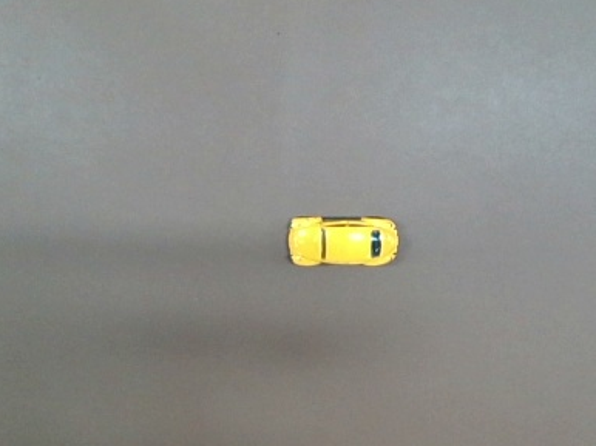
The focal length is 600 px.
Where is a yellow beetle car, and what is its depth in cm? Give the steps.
Pixel: (342, 241)
Opposite edges: (287, 241), (399, 241)
Apparent size = 399 − 287 = 112 px
Real size ≈ 10.5 cm
Distance = focal length × real size ÷ apparent size = 600 × 10.5 ÷ 112 = 56.2 cm
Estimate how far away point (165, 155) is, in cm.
59.0
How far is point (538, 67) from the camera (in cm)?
55.7
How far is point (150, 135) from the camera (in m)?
0.588
